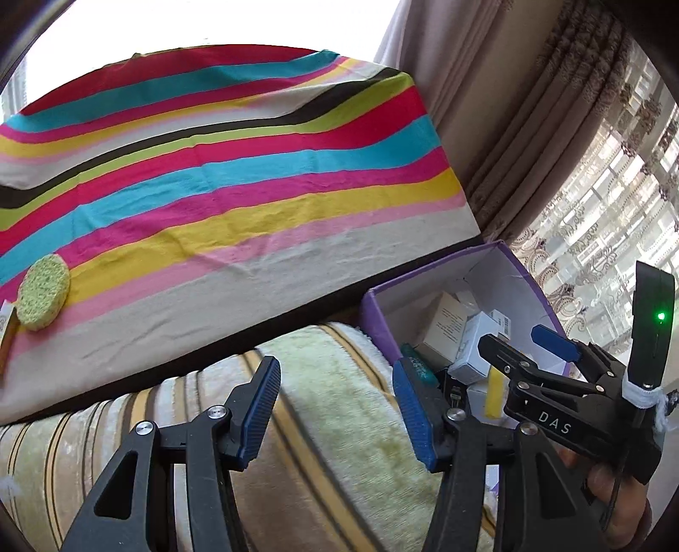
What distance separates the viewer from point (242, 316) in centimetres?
19.3

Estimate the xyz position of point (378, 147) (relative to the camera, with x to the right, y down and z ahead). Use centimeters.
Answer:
(7.7, -25.7, 40.6)

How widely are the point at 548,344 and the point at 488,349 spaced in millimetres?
88

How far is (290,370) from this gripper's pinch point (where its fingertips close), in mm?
33

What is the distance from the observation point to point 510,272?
366 millimetres

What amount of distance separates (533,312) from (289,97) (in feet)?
1.989

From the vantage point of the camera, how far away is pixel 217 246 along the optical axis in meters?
0.218

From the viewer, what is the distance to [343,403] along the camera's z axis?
13.1 cm

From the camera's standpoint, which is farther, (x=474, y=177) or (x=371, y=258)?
(x=474, y=177)

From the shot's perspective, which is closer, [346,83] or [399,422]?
[399,422]

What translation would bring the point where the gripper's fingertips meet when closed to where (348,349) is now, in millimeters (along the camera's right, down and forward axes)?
(10, 4, 48)

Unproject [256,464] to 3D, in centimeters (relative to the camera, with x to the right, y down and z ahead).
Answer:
(-3.5, 7.7, 9.6)

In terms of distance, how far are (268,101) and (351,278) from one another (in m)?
0.448

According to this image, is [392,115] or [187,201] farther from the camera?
[392,115]

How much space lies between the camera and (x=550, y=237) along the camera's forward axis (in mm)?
779

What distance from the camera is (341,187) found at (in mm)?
319

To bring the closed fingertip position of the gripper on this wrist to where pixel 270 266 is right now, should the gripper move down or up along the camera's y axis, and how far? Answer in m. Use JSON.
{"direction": "up", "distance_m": 0.059}

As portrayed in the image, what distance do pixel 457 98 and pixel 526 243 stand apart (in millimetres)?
711

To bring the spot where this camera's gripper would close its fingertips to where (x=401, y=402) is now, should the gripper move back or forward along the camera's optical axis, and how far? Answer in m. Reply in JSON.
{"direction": "back", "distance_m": 0.028}

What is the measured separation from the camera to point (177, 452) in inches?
2.41

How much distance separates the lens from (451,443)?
6.6 cm

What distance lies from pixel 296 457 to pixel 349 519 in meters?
0.038

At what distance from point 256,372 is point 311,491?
0.059 metres

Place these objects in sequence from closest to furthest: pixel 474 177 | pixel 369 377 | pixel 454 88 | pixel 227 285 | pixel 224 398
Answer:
pixel 224 398 < pixel 369 377 < pixel 227 285 < pixel 454 88 < pixel 474 177

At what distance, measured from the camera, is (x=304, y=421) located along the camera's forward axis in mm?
119

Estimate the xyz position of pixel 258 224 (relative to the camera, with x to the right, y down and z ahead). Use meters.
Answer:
(-0.075, -0.068, 0.246)

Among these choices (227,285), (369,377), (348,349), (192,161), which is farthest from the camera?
(192,161)
